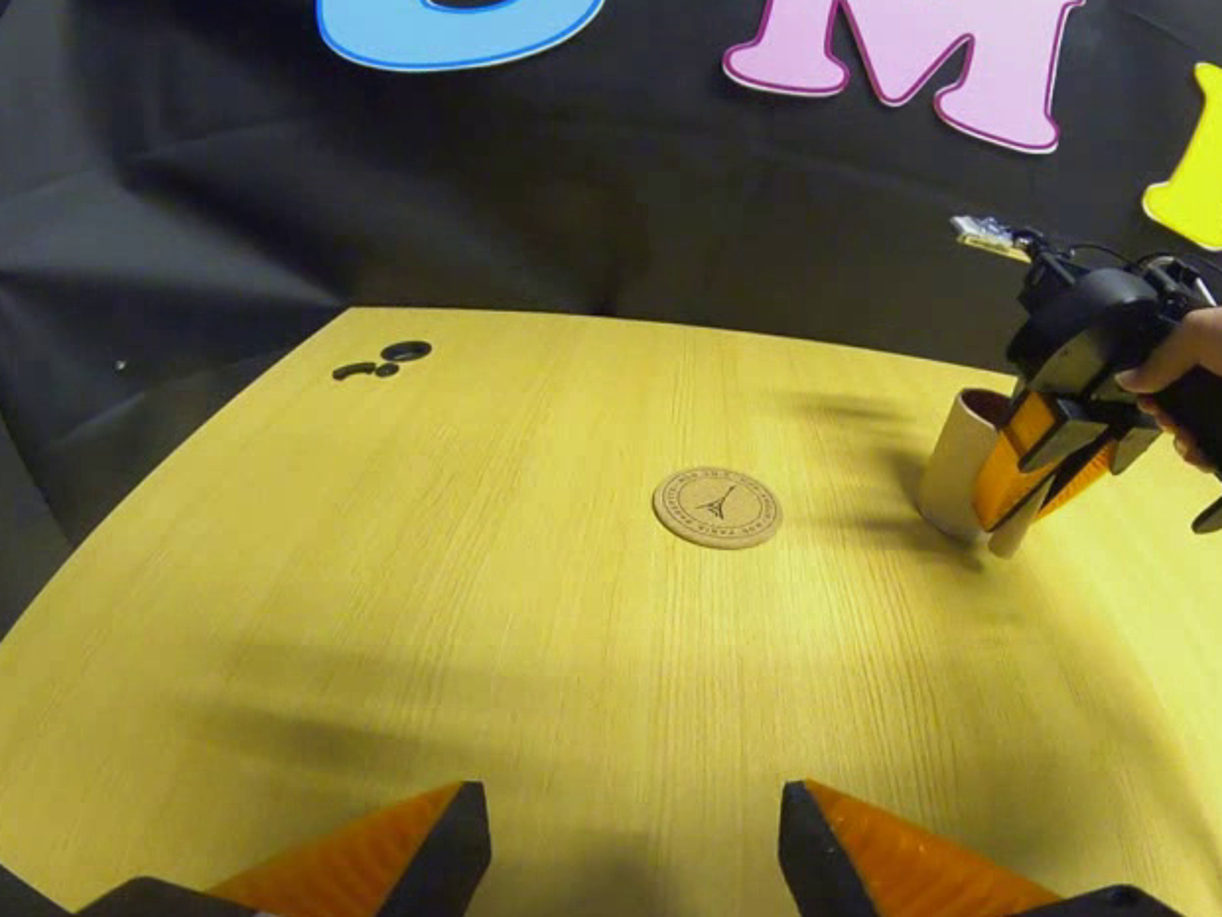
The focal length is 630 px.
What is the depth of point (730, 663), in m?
0.33
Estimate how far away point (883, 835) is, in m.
0.12
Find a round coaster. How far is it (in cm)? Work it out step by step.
Pixel: (714, 505)
Opposite edges: (653, 507), (779, 507)
Size in pixels = 779 − 653 = 126 px
Real size ≈ 9.0 cm
Distance from the camera = focal length × real size ÷ size in pixels = 630 × 9.0 ÷ 126 = 45.0 cm
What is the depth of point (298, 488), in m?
0.41
